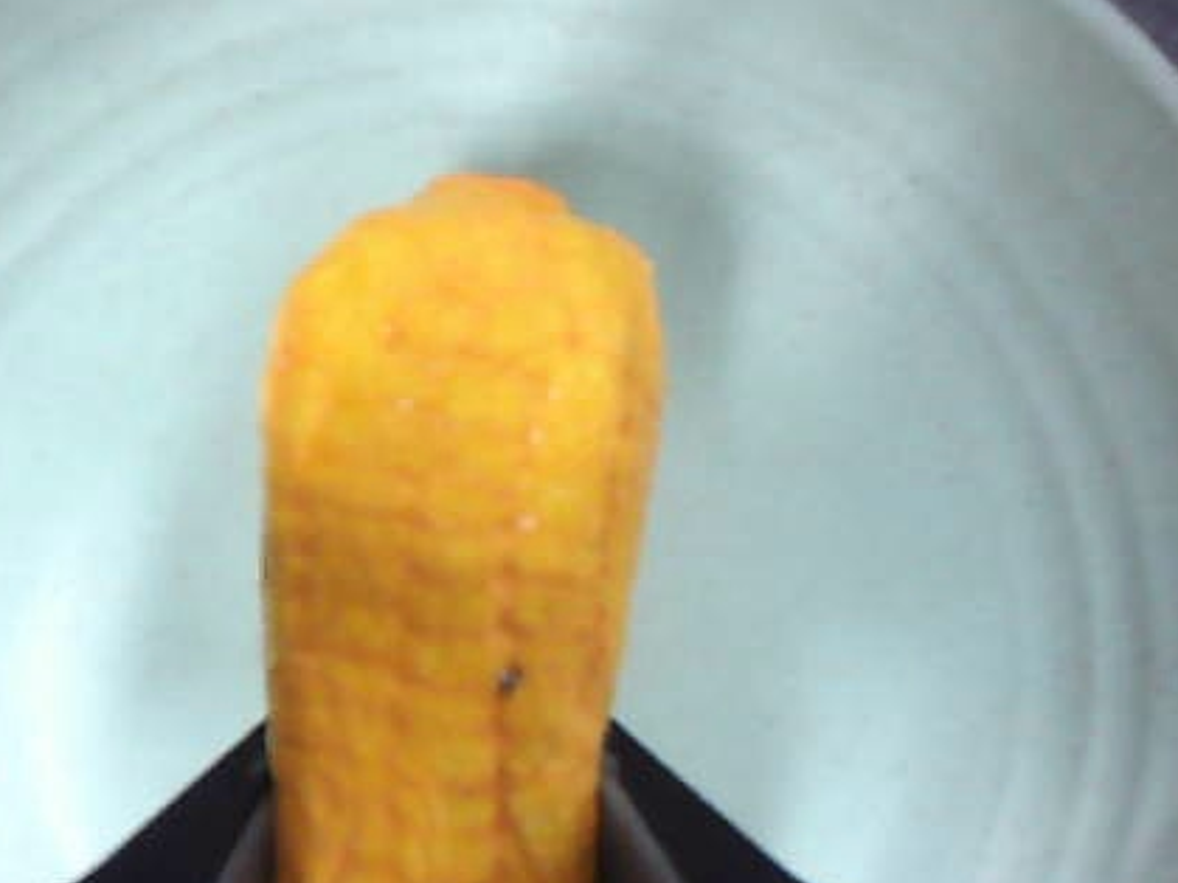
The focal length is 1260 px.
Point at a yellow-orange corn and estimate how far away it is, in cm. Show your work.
Location: (465, 364)
Endpoints: (270, 680), (613, 681)
Size in pixels = √((613 − 270)² + (681 − 680)²) = 343 px
Real size ≈ 3.0 cm
Depth = focal length × real size / size in pixels = 1260 × 3.0 / 343 = 11.0 cm
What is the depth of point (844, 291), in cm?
15.9
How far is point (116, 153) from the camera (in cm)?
15.3
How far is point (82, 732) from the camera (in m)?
0.167
